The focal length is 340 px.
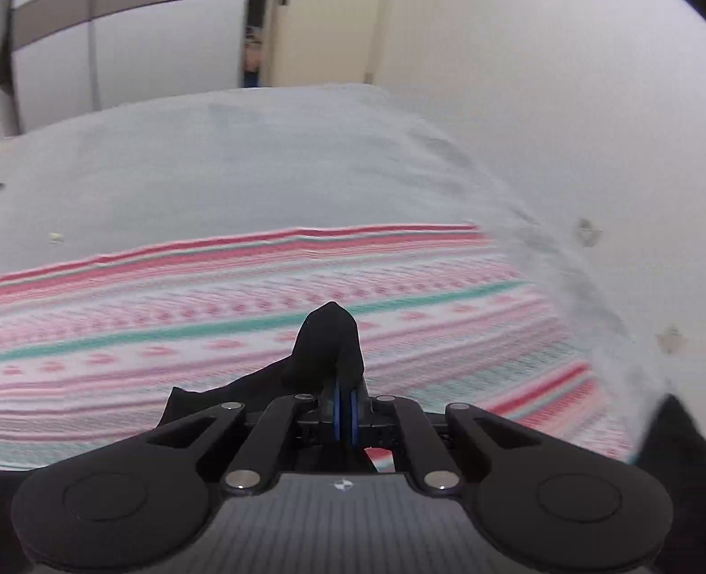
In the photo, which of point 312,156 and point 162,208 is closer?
point 162,208

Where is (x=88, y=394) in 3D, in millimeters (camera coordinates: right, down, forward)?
(-262, 104, 242)

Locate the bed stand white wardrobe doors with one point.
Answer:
(127, 53)

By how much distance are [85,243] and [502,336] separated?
1.991 feet

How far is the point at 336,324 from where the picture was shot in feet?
0.57

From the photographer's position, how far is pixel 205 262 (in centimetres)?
39.5

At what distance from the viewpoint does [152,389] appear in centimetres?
26.7

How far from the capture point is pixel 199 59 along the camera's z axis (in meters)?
1.33

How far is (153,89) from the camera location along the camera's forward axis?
1331 millimetres

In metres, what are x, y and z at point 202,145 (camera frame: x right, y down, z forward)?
(-0.332, -0.321, 0.649)

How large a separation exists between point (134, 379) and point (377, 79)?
2.37 metres

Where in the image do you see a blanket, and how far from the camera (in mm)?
(172, 320), 326 mm

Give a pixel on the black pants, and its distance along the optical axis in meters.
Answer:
(328, 347), 0.166 meters

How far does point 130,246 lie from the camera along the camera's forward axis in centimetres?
39.5

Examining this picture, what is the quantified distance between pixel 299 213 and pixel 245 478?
47.2cm

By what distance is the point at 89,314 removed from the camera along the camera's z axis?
0.30 m

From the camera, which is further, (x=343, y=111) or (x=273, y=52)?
(x=273, y=52)

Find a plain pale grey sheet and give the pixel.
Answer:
(263, 166)

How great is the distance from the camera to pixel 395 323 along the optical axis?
14.84 inches

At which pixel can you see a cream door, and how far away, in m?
(321, 39), 1.823 m

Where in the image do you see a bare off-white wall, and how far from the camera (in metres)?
(557, 107), 0.957 metres

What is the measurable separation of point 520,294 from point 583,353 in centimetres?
13.2

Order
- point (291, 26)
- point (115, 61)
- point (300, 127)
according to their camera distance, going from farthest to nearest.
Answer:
point (291, 26)
point (115, 61)
point (300, 127)
